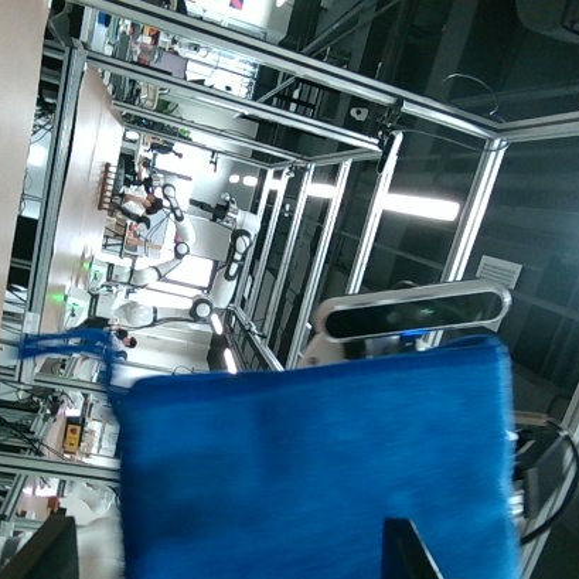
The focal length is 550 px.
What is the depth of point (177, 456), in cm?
15.3
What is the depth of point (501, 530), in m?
0.171
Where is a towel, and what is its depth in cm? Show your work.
Location: (316, 508)
Edges: (124, 544), (508, 495)
Size in the image = √((508 − 124)² + (544 − 495)²) = 387 px
Real size ≈ 11.8 cm
Distance from the camera = focal length × real size ÷ size in the image = 550 × 11.8 ÷ 387 = 16.8 cm
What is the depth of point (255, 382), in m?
0.160
